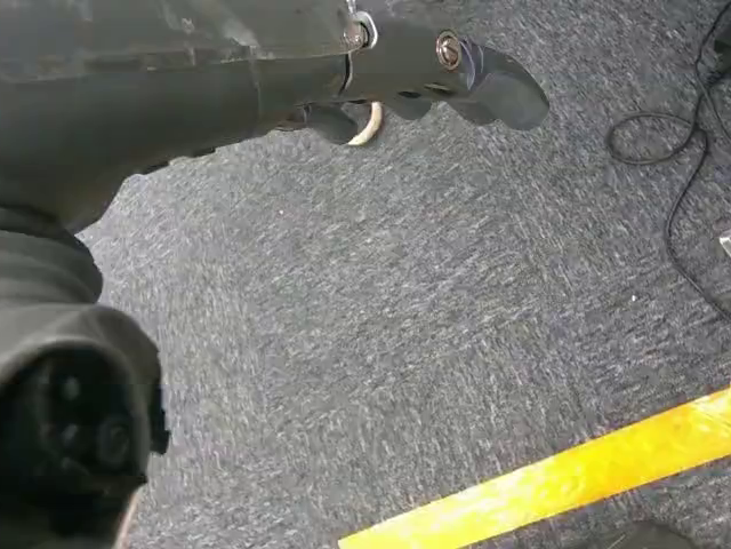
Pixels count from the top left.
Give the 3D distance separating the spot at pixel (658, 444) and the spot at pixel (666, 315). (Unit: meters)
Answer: 0.148 meters
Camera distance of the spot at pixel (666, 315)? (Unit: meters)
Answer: Close to 0.538 meters.
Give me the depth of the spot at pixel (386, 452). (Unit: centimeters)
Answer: About 66.6 centimeters.
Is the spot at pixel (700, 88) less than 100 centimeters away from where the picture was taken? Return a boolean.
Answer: true
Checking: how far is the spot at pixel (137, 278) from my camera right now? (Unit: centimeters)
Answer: It's 109.9 centimeters away.
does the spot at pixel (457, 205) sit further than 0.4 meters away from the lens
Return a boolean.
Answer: true
